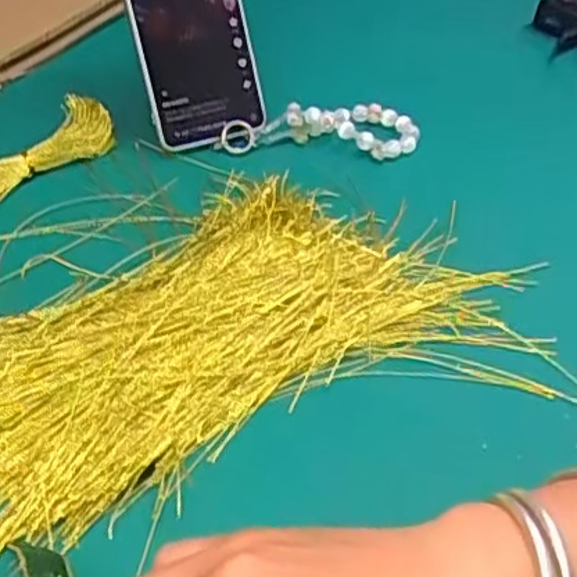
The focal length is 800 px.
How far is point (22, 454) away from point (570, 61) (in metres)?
0.546

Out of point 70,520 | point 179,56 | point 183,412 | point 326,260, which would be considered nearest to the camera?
point 70,520

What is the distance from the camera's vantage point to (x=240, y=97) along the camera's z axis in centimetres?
54.2

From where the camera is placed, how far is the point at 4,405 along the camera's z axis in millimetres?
373

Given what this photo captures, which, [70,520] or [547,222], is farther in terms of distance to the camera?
[547,222]

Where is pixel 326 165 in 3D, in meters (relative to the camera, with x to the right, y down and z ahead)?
(0.026, -0.085, 0.560)

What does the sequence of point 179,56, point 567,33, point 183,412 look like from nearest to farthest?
point 183,412 → point 179,56 → point 567,33

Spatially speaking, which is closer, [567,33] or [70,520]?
[70,520]

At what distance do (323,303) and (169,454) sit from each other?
124 millimetres

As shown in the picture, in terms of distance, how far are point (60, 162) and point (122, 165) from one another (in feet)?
0.136

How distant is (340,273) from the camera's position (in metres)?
0.451

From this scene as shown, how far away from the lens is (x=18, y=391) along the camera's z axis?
1.241 ft

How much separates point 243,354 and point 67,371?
0.287 feet

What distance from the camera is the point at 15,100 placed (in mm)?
563

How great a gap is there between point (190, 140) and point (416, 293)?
187 millimetres

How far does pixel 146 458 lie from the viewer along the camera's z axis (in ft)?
1.165

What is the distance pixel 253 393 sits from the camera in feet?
1.295

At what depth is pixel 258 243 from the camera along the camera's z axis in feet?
1.482

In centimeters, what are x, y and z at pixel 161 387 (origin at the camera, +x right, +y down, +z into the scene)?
(-6.0, 4.7, 37.6)

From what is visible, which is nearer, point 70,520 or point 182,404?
point 70,520

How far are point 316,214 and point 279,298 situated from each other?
8.2 centimetres

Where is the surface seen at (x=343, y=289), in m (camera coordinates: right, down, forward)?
(0.030, 0.000, 0.446)

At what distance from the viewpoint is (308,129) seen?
1.800 feet
